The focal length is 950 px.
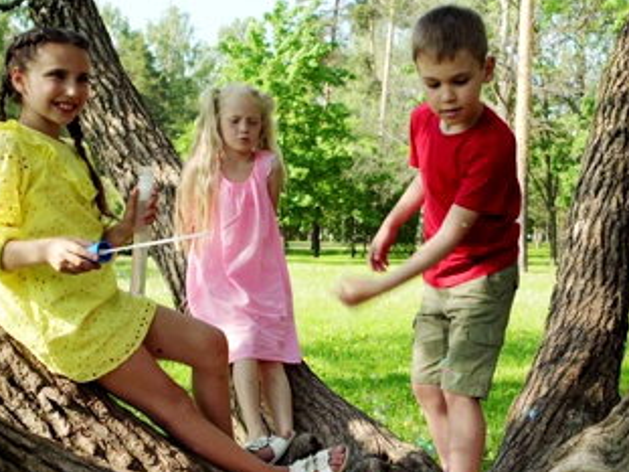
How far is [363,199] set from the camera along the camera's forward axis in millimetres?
38056

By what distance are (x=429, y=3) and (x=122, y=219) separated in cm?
3116

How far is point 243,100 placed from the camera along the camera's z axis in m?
4.19

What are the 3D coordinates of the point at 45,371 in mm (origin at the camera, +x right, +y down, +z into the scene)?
(-728, 369, 2649)

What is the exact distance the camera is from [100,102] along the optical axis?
163 inches

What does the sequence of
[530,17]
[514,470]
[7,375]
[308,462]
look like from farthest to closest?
[530,17] > [514,470] > [308,462] > [7,375]

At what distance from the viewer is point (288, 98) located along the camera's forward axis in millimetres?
35840

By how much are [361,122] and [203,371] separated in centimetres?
3737

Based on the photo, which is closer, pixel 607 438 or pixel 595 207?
pixel 607 438

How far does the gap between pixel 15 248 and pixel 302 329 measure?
8425 millimetres

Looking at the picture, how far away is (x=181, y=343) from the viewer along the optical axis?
2.96m

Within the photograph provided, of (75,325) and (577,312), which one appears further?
(577,312)

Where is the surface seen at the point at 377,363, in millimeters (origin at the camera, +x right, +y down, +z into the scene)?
(560, 1133, 8426)

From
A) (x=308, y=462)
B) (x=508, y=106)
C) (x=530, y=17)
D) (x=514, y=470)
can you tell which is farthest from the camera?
(x=508, y=106)

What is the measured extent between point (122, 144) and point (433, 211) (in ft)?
5.08

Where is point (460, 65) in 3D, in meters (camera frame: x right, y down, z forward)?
(0.45, -0.52, 2.90)

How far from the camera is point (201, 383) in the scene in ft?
10.1

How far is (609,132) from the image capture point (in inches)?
170

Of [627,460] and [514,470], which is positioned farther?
[514,470]

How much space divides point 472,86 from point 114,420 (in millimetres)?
1462

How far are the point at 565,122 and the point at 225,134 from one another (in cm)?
3137

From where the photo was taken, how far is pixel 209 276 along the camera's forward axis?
165 inches

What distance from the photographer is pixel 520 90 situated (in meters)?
22.0
